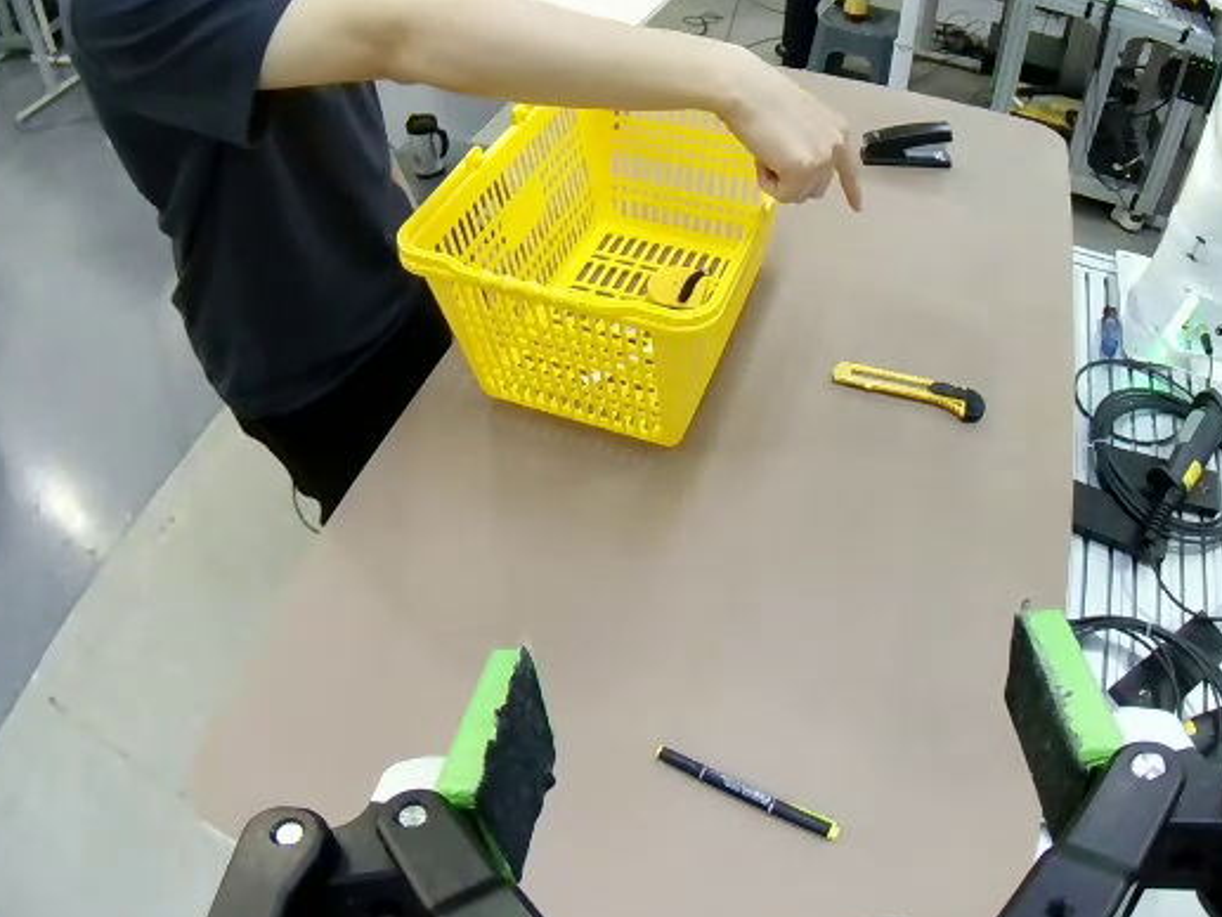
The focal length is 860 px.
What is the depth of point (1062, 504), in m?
0.705
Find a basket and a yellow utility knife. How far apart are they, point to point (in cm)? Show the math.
Basket: pixel (542, 239), depth: about 81.1 cm
Yellow utility knife: pixel (951, 398), depth: about 77.1 cm
Gap in the image plane: about 41.4 cm
Depth gap = 81.1 - 77.1 = 4.0 cm
Total distance = sqrt(gap in the image plane^2 + depth gap^2) = sqrt(41.4^2 + 4.0^2) = 41.6 cm
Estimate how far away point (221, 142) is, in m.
0.637
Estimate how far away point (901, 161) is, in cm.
104.9
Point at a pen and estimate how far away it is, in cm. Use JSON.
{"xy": [741, 790], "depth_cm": 52.7}
